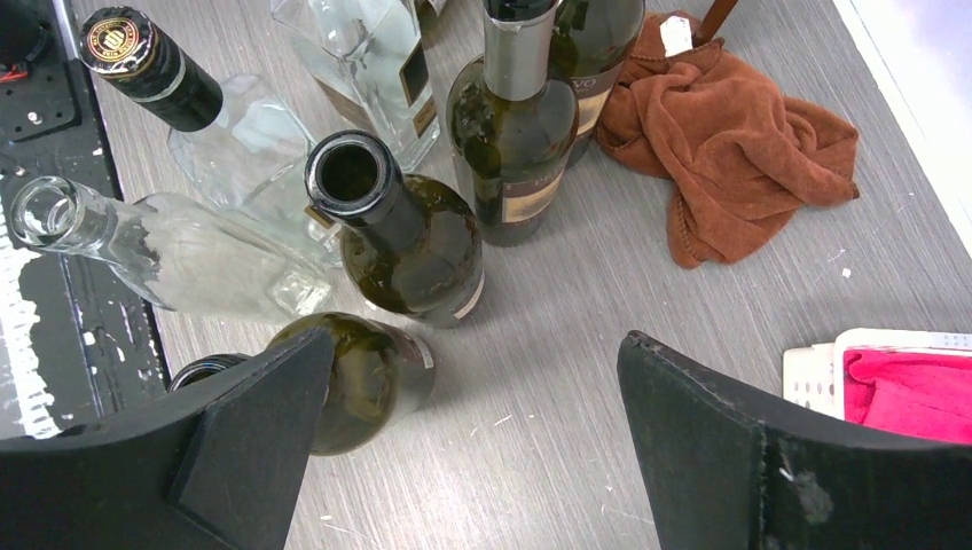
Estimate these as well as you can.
Operator: Pick the orange cloth @ (699, 126) as your reference: is the dark bottle @ (409, 235) to the left or to the right in the frame?
Robot: Left
Operator: From the wine bottle @ (241, 142), is the gripper toward the right or left edge of the image?
Robot: Right
Operator: With the orange cloth @ (699, 126) as the destination, does the wine bottle @ (241, 142) travel closer to the camera or farther from the camera?
Robot: Farther
Operator: Tell me whether the orange cloth @ (699, 126) has to head closer to the camera or farther from the camera to reach the dark bottle @ (409, 235).
Robot: Closer
